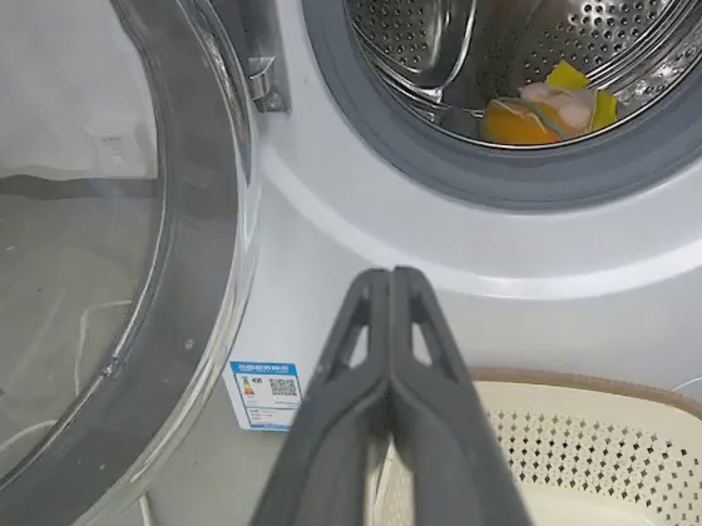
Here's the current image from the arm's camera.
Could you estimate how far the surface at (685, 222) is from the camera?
0.472 m
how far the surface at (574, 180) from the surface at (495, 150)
0.069 m
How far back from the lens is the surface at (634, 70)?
0.662 m
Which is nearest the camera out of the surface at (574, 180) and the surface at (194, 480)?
the surface at (574, 180)
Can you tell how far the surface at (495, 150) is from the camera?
0.496 m
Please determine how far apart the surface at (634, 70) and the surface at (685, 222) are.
0.270 m
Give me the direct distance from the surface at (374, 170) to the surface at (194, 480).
0.420 m
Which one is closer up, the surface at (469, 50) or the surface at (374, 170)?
the surface at (374, 170)
